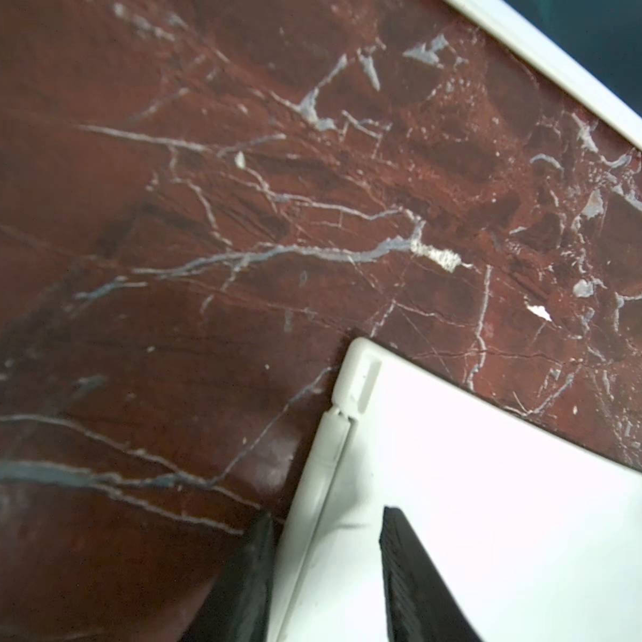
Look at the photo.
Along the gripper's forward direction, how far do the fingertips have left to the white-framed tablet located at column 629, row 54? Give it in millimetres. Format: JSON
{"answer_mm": 106}
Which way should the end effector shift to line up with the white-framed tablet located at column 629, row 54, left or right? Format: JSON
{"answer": "right"}
